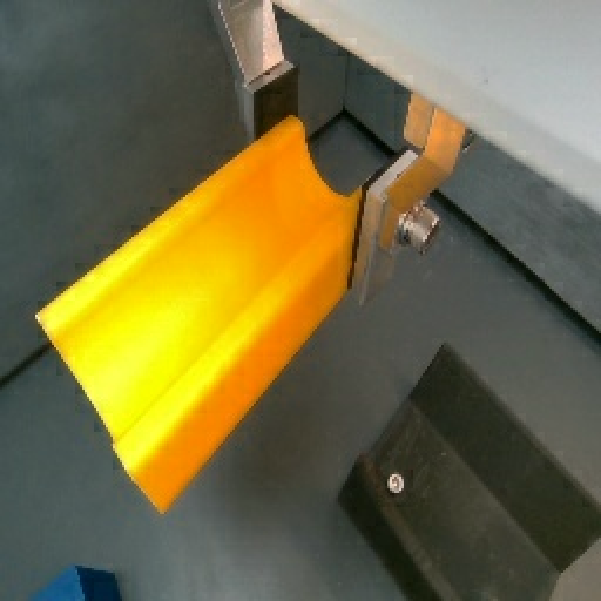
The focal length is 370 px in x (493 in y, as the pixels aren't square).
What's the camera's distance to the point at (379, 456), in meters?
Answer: Its depth is about 0.253m.
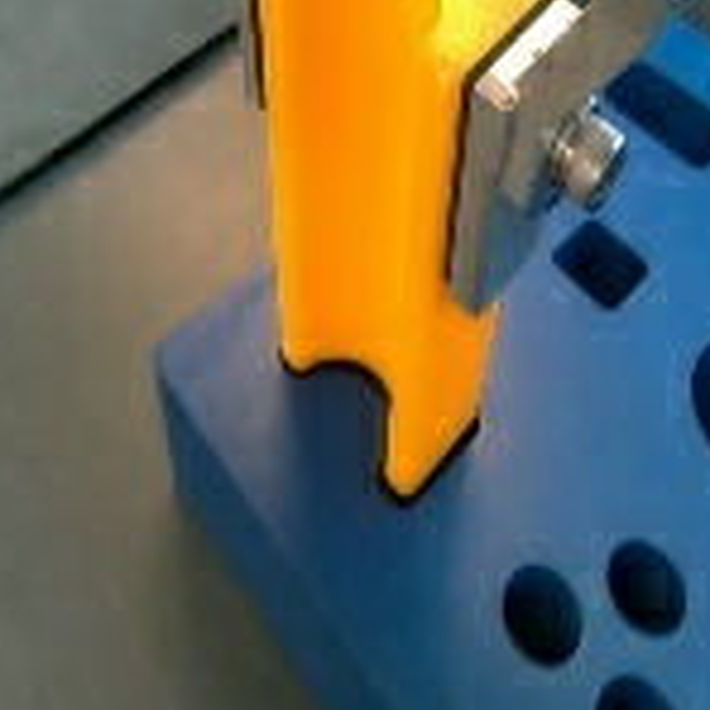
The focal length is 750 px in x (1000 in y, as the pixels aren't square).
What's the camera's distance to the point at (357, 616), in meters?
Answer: Its depth is about 0.172m.
